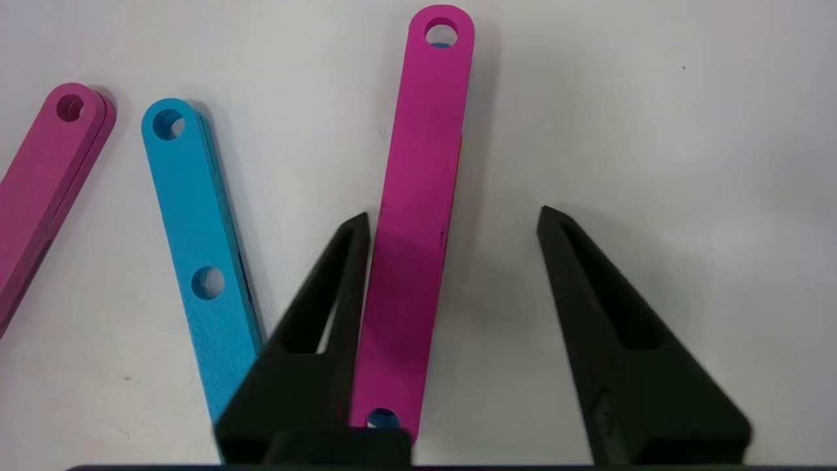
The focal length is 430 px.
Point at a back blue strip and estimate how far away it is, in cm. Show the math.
Pixel: (195, 248)
Edges: (174, 266), (240, 250)
Apparent size = sqrt((240 - 174)^2 + (266 - 250)^2) = 68 px
Actual size: about 1.9 cm
Distance = focal length * actual size / apparent size = 430 * 1.9 / 68 = 12.0 cm
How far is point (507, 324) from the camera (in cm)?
12.6
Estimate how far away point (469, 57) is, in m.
0.12
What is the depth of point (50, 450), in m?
0.13
